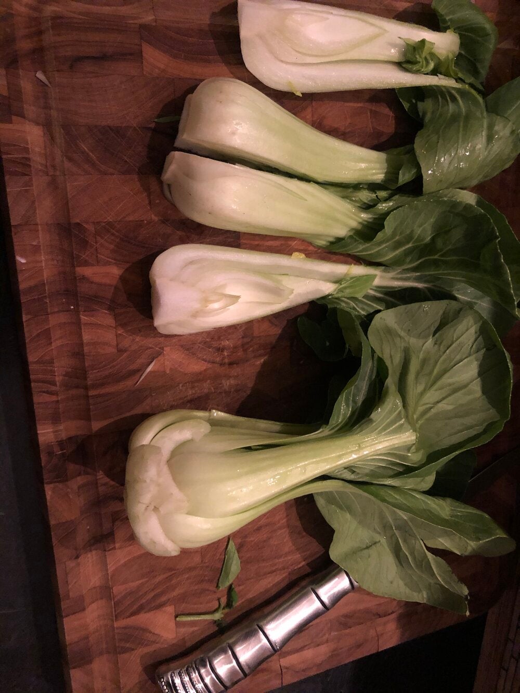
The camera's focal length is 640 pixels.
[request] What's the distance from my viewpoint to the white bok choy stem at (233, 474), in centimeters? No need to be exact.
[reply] 32 cm.
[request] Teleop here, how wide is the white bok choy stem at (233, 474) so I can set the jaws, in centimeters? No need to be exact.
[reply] About 6 cm.
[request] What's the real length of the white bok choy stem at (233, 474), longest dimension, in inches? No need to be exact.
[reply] It's about 6 in long.
